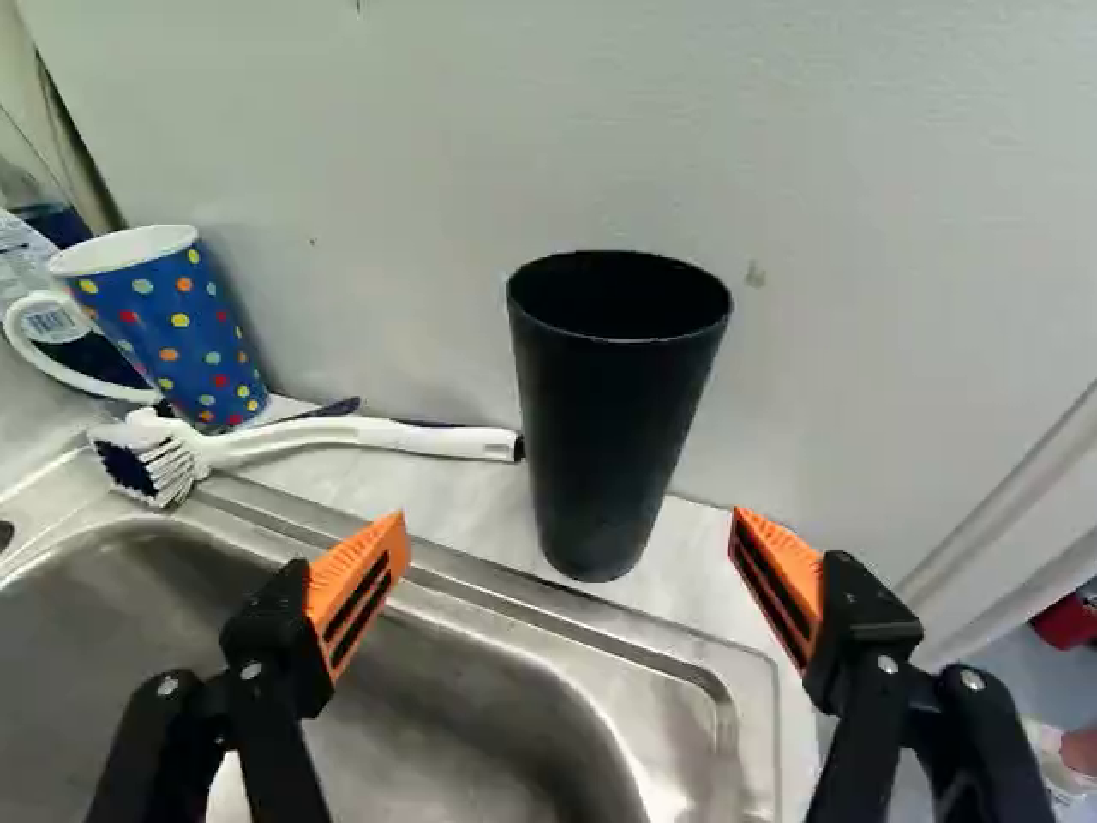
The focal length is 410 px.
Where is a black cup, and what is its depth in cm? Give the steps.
Location: (614, 441)
Endpoints: (518, 379), (684, 440)
Size in the image = √((684 − 518)² + (440 − 379)²) = 177 px
Real size ≈ 7.4 cm
Depth = focal length × real size ÷ size in the image = 410 × 7.4 ÷ 177 = 17.1 cm
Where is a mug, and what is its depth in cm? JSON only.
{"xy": [146, 283], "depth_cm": 25.5}
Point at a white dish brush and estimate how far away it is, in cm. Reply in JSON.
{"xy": [155, 455], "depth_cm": 25.8}
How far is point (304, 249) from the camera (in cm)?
27.8
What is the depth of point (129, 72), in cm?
23.9
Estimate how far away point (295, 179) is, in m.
0.247
